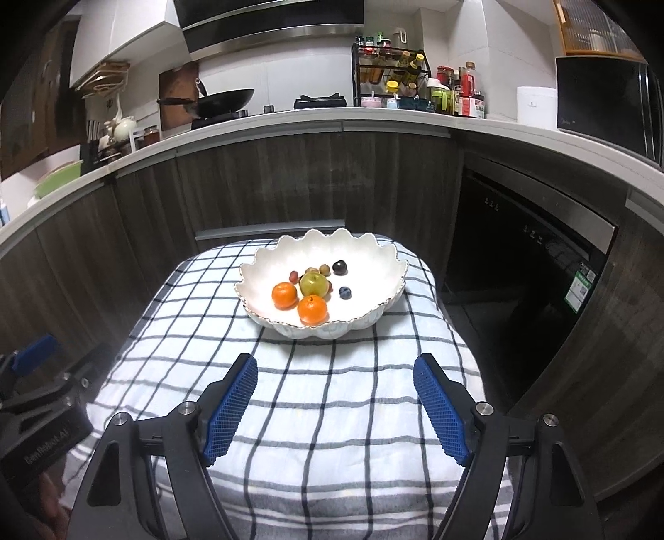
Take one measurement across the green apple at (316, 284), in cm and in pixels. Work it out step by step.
Real span ~ 4.6 cm
Edge pixels: (299, 284), (328, 284)
Apparent span = 328 - 299 = 29 px
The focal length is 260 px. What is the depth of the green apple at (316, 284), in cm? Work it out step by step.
Depth = focal length * real span / apparent span = 260 * 4.6 / 29 = 41.2 cm
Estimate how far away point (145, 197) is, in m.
0.77
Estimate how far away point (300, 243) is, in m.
0.53
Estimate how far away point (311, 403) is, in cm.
28.6
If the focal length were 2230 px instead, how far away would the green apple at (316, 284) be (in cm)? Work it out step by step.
Depth = focal length * real span / apparent span = 2230 * 4.6 / 29 = 353.7 cm
